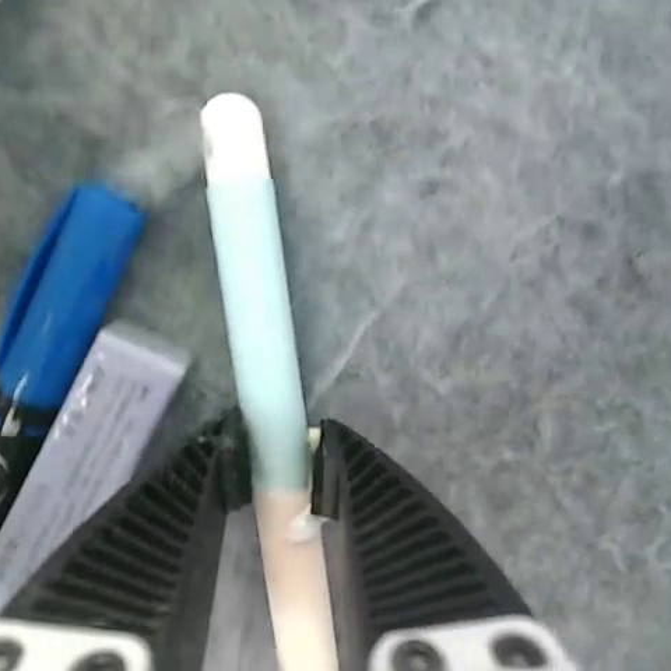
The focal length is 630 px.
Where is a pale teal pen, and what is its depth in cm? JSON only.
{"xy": [238, 167], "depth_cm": 10.6}
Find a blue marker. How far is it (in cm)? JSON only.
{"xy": [76, 269], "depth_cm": 10.7}
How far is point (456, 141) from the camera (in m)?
0.123
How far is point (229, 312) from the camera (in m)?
0.111
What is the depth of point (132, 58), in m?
0.115
